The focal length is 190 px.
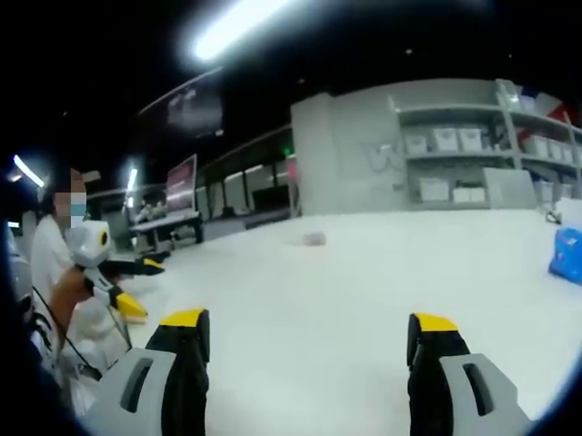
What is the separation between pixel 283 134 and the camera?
140.43 inches

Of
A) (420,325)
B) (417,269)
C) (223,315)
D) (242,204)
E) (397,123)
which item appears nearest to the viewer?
(420,325)

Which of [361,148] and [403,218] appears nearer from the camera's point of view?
[403,218]

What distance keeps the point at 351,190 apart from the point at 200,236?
2410 millimetres

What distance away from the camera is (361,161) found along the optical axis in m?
2.732

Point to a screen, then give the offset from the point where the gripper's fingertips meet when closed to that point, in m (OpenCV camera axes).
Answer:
[182, 186], offset (-0.547, -0.231, 0.594)

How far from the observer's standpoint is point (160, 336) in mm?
67

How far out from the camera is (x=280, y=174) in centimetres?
375.8

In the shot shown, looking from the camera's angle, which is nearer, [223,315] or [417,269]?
[223,315]

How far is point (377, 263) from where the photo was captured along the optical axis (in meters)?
0.332

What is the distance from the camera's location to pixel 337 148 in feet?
9.169

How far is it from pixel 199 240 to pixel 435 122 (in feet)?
9.563

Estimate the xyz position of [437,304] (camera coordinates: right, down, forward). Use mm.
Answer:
(154, 90, 169)

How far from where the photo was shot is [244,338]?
167 mm

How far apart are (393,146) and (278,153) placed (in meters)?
2.216

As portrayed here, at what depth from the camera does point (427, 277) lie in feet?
0.784

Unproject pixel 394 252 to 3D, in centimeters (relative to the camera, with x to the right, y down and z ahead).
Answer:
(19.5, 5.6, 38.2)

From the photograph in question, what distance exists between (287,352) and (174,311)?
0.612ft

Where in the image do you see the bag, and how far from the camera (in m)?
(313, 239), 0.543 m

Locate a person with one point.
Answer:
(55, 263)
